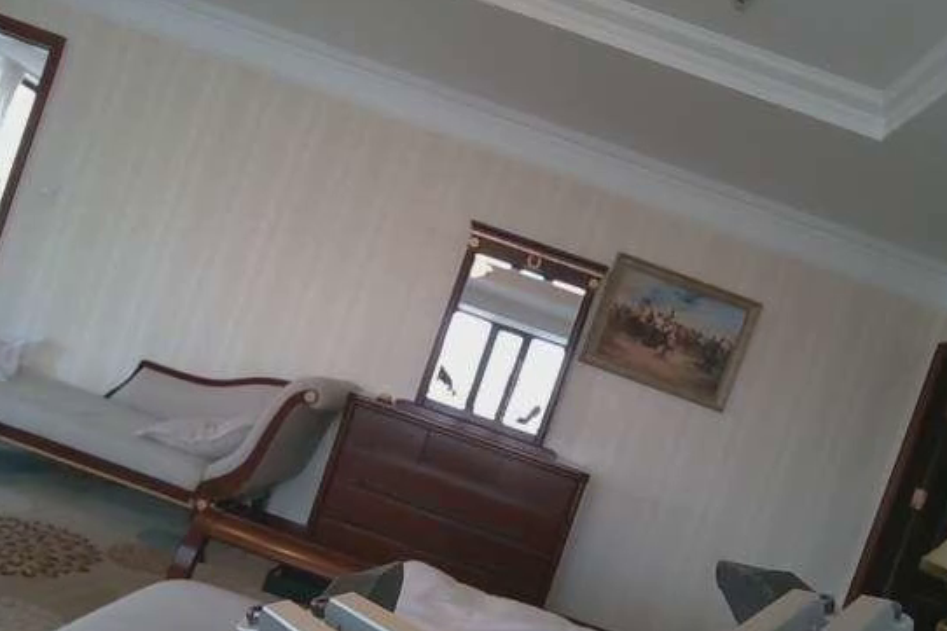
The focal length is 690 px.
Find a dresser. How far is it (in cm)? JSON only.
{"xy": [420, 486], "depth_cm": 313.1}
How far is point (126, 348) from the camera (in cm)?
356.7
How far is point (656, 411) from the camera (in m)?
3.603
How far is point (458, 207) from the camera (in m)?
3.570
